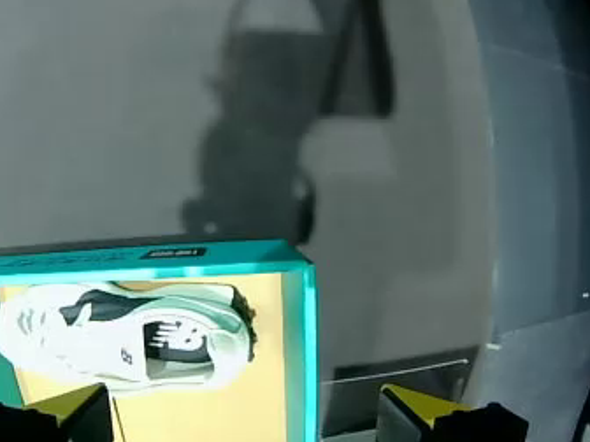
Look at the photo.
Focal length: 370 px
Pixel (x=192, y=381) is how far from the camera? Give it in metres.

0.30 meters

Tell me the distance from the camera to pixel (x=118, y=132). Give it in metres.

0.37 meters

From the camera, how far is pixel (x=181, y=244)? Give it in metres.

0.38 meters

